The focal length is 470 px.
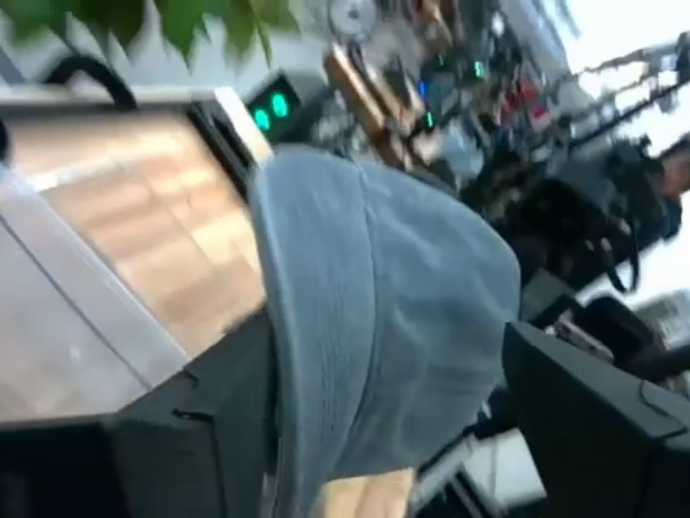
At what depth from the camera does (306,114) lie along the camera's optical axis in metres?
2.036

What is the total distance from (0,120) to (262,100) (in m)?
1.953

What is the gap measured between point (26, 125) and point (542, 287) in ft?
1.856

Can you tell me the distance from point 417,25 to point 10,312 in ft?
12.721

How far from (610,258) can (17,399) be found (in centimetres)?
47.6

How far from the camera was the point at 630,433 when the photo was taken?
0.066m

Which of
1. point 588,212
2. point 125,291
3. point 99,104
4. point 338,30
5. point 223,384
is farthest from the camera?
point 338,30

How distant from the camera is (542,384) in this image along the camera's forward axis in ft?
0.293

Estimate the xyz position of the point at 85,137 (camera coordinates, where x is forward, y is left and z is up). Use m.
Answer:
(0.594, 0.320, 0.150)

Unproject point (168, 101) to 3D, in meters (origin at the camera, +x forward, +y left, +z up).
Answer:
(0.739, 0.272, 0.244)

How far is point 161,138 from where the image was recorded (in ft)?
2.321

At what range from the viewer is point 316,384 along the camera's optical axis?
9.8cm

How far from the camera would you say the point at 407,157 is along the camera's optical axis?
176.8 cm

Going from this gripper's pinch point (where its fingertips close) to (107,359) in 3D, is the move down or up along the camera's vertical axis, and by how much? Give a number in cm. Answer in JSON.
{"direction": "down", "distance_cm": 6.0}

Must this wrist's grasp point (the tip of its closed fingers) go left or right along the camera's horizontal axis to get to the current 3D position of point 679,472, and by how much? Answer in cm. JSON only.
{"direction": "right", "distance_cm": 2.7}

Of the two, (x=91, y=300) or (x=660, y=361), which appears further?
(x=660, y=361)

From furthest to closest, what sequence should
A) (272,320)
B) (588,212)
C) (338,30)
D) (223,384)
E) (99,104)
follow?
(338,30) → (99,104) → (588,212) → (272,320) → (223,384)

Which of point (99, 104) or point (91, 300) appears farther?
point (99, 104)

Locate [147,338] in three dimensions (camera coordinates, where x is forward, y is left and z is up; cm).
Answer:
(36.6, 15.1, -6.1)

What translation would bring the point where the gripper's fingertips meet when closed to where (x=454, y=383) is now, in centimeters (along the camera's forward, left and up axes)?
(1.5, -1.3, -1.4)

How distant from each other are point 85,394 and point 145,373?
116 millimetres

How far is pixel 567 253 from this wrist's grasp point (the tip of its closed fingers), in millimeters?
229

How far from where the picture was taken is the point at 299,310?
0.097 m

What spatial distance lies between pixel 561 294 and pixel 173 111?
681 millimetres

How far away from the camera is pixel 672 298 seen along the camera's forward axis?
3.557m

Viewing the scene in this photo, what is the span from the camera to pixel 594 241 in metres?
0.290

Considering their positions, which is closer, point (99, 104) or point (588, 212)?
point (588, 212)
